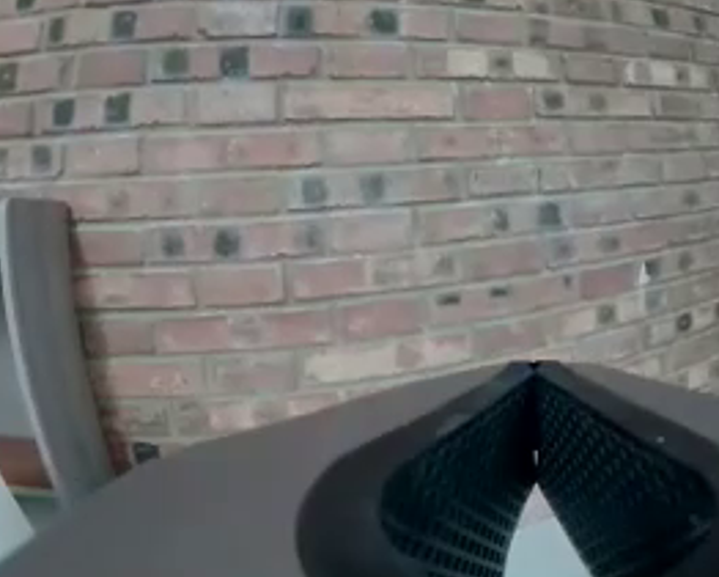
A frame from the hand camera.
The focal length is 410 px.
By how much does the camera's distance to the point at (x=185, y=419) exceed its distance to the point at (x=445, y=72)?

0.086 metres.

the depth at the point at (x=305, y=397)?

The camera is 0.597 metres from the point at (x=305, y=397).

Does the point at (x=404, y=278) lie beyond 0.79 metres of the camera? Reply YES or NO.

NO

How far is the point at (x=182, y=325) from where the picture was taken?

0.579 metres from the camera.

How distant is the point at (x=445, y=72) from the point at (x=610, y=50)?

Roughly 0.293 metres.

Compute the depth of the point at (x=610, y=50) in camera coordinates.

0.503 metres.

